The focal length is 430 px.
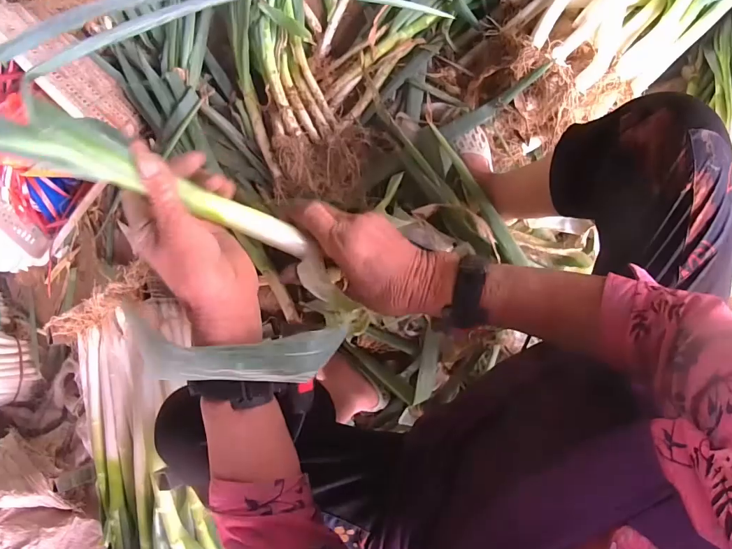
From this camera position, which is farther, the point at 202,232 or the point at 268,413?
the point at 268,413

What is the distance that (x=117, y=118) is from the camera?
30.37 inches

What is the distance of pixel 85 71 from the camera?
0.734 metres

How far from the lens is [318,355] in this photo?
0.286 meters

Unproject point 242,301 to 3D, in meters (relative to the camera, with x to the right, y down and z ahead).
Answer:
(-0.086, 0.019, 0.291)

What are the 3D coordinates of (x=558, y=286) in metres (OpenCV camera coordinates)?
(0.157, 0.009, 0.325)

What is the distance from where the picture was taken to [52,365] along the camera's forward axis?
3.358 feet

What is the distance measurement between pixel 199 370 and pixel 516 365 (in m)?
0.341

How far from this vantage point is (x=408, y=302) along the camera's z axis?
35.2 centimetres

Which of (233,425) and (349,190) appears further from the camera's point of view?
(349,190)

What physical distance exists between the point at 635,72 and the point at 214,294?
2.490 ft

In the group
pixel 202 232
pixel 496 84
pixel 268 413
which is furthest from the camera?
pixel 496 84

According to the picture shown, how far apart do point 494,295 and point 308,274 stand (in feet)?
0.506

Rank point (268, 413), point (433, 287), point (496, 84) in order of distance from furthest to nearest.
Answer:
point (496, 84) → point (433, 287) → point (268, 413)

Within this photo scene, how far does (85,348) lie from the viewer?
1.998 feet

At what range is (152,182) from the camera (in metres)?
0.264

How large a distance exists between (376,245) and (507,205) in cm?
37.1

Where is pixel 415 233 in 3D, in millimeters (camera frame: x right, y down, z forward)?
(77, -65, 673)

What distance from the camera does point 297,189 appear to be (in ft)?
2.448

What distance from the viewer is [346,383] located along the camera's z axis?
2.310ft

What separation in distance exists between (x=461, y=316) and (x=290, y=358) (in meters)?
0.149

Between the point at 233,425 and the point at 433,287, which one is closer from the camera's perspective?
the point at 233,425

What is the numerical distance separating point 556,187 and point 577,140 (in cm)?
7.1
